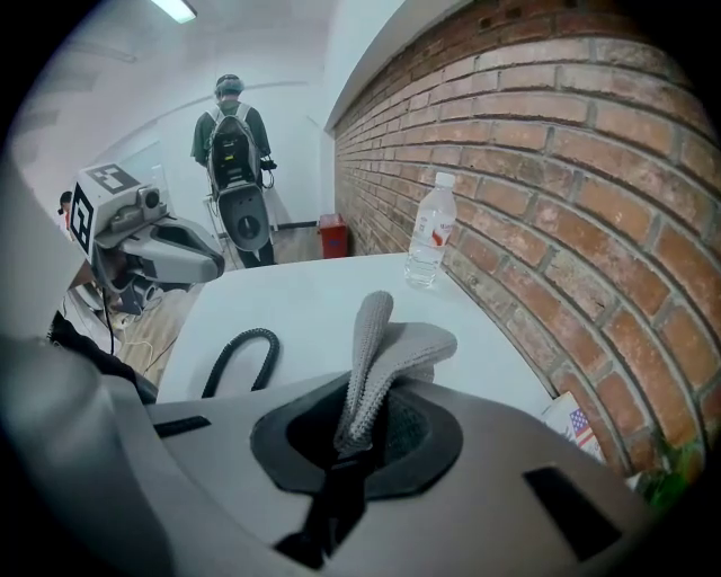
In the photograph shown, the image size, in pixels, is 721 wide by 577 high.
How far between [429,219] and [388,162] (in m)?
0.56

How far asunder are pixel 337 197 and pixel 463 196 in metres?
2.10

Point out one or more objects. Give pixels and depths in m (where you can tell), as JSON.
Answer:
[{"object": "person", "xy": [257, 130]}, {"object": "cloth", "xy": [385, 344], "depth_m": 0.106}]

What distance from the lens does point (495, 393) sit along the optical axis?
7.42 inches

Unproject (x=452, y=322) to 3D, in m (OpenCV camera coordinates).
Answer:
(0.167, 0.066, 0.294)

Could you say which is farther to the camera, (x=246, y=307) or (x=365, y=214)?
(x=365, y=214)

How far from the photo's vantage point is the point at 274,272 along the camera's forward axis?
0.38 metres

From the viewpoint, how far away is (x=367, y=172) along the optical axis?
34.87 inches

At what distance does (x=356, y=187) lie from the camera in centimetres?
114.8

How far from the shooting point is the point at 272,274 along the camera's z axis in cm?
37.5

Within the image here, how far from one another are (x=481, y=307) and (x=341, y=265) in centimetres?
33.8

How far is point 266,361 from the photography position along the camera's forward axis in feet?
0.67

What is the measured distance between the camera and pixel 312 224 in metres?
2.67

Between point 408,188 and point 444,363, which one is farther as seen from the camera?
point 408,188

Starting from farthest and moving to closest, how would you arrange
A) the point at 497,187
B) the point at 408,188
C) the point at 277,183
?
the point at 277,183 → the point at 408,188 → the point at 497,187

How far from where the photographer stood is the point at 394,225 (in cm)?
67.0

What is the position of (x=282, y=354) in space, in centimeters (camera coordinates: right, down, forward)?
(-11.9, 9.9, 22.9)

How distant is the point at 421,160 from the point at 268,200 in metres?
2.60
